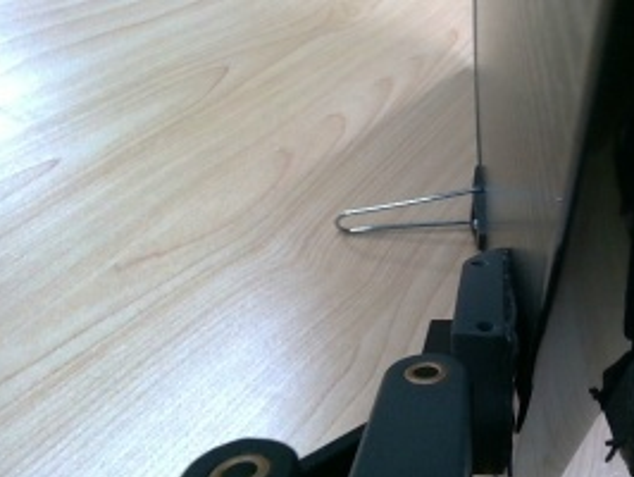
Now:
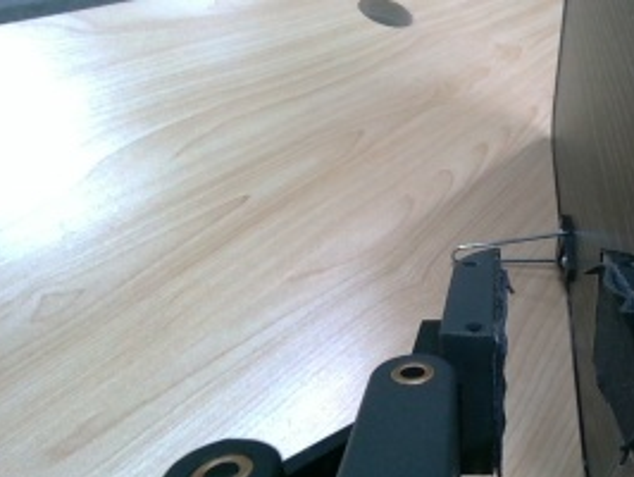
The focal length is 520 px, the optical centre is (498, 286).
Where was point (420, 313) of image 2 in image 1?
[296, 299]
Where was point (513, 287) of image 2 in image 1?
[416, 258]
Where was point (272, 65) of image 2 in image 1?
out of view
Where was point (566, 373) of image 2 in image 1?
hidden
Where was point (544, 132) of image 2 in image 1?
[465, 61]
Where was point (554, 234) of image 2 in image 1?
[468, 191]
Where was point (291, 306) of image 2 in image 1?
[115, 304]
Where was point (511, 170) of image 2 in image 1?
[421, 110]
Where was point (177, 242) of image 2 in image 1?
out of view
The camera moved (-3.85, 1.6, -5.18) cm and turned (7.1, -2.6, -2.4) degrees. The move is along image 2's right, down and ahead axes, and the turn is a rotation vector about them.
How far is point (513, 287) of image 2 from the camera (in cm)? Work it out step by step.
Same point in image 1: (416, 258)
Lens distortion: small
With the camera's turn undone = (416, 258) rotated by (-7.1, 2.6, 2.4) degrees = (440, 320)
Disparity in x = 440 - 513 = -73 px
Pixels from centre = 440 - 498 = -58 px
Depth = (focal length * move right - pixels from centre * move ahead) / disparity = (520 * (-3.85) - (-58) * (-5.18)) / (-73) = (-2002 - 300.44) / (-73) = -2302.44 / (-73) = 31.5 cm
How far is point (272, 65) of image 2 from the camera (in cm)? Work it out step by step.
Same point in image 1: out of view, so can't triangulate
Depth ≈ 36.5 cm
